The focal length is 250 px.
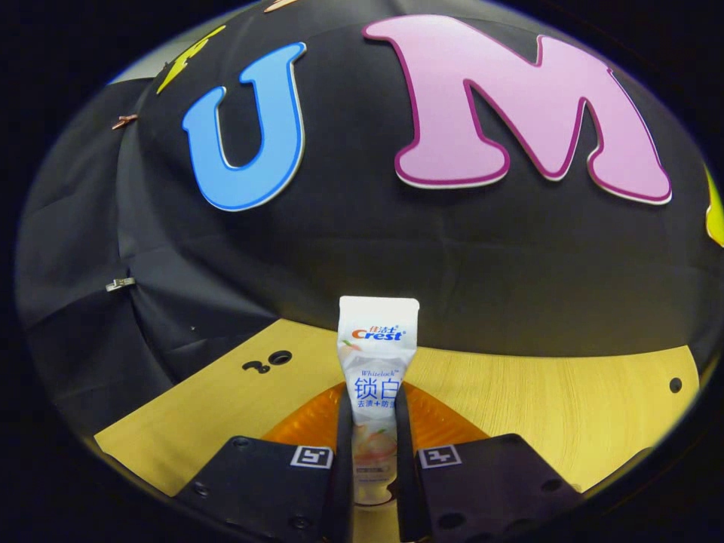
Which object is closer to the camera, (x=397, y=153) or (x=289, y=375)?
(x=397, y=153)

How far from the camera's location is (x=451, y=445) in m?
0.062

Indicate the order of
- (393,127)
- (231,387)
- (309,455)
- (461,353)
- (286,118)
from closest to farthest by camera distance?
(309,455)
(393,127)
(286,118)
(231,387)
(461,353)

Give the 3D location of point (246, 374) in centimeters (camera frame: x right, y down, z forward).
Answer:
(-21.9, 21.6, 38.2)

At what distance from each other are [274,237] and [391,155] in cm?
24.8

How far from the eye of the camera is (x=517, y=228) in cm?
23.1

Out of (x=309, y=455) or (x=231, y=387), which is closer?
(x=309, y=455)

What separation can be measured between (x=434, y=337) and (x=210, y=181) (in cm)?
52.6

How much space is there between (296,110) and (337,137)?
0.082 m

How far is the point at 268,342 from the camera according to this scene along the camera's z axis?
490mm

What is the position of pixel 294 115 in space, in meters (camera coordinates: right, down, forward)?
(-0.092, -0.236, 0.252)

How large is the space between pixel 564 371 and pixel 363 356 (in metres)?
0.420

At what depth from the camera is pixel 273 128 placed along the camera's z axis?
10.73 inches

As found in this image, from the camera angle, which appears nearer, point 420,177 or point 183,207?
point 420,177

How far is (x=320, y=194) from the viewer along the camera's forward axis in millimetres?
310

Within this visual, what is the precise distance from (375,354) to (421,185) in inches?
8.32

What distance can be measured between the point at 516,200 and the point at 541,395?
333 millimetres

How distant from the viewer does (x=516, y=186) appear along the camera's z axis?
0.205 metres

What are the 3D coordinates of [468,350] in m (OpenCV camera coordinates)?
(0.194, 0.163, 0.394)

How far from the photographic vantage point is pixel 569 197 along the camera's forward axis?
0.180 m

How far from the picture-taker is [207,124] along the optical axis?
29.9 centimetres

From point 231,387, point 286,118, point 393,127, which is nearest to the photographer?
point 393,127

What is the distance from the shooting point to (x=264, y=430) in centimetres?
25.5
